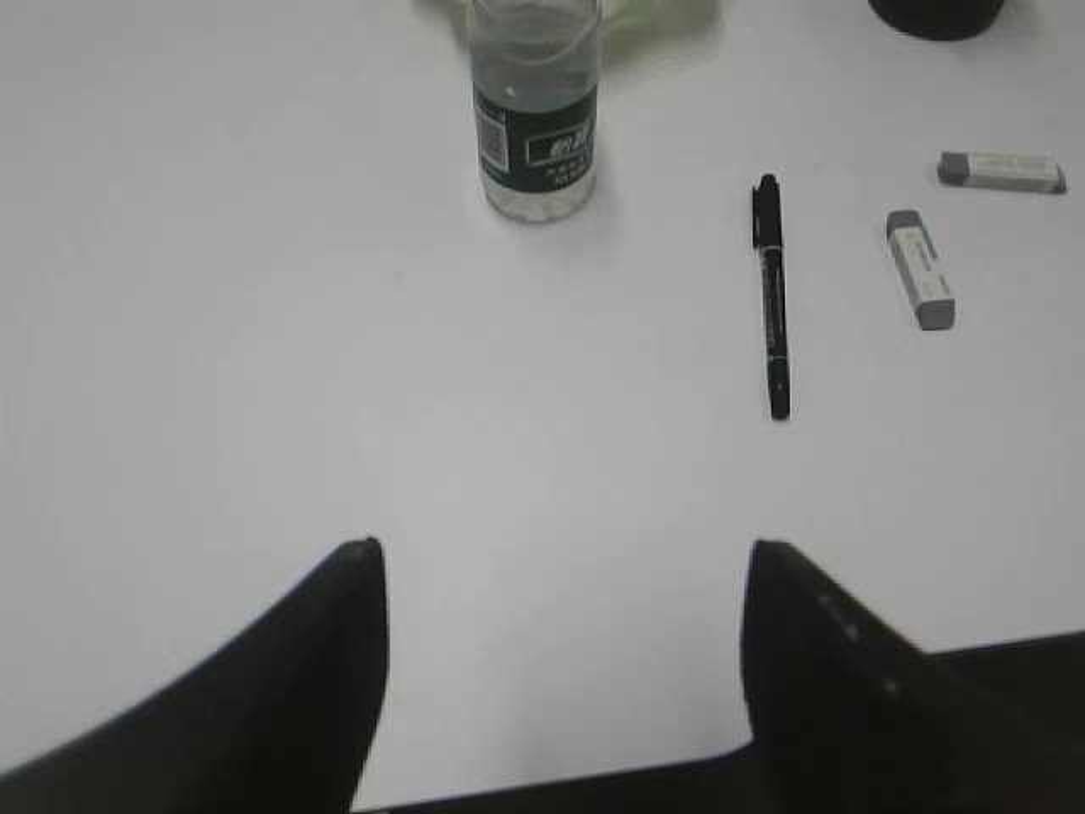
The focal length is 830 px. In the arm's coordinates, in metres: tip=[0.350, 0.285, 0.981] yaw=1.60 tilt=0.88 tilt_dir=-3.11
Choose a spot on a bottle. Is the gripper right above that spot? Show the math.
Bottle: at (533, 46)
Where the gripper would land: (551, 760)
Gap right in the image ≈ -0.008 m
Gap up in the image ≈ 0.261 m
Image right, in the arm's axes = (cos(yaw), sin(yaw)) = (cos(1.60), sin(1.60)) = (-0.029, 1.000)
Image up, in the arm's axes = (-sin(yaw), cos(yaw)) = (-1.000, -0.029)
Move = gap right × image right + gap up × image up = -0.008 × (-0.029, 1.000) + 0.261 × (-1.000, -0.029) = (-0.261, -0.016) m
New position = tip + move = (0.350, 0.285) + (-0.261, -0.016) = (0.089, 0.269) m
Distance to move = √((-0.261)² + (-0.016)²) = 0.261 m
Lined up (within 0.02 m)? 0.261 ≥ 0.02, so no
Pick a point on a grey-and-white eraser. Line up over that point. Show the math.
Grey-and-white eraser: at (933, 301)
Where the gripper would land: (551, 760)
Gap right in the image ≈ 0.179 m
Gap up in the image ≈ 0.197 m
Image right, in the arm's axes = (cos(yaw), sin(yaw)) = (cos(1.60), sin(1.60)) = (-0.029, 1.000)
Image up, in the arm's axes = (-sin(yaw), cos(yaw)) = (-1.000, -0.029)
Move = gap right × image right + gap up × image up = 0.179 × (-0.029, 1.000) + 0.197 × (-1.000, -0.029) = (-0.202, 0.173) m
New position = tip + move = (0.350, 0.285) + (-0.202, 0.173) = (0.148, 0.458) m
Distance to move = √((-0.202)² + 0.173²) = 0.266 m
Lined up to begin with (within 0.02 m)? 0.266 ≥ 0.02, so no
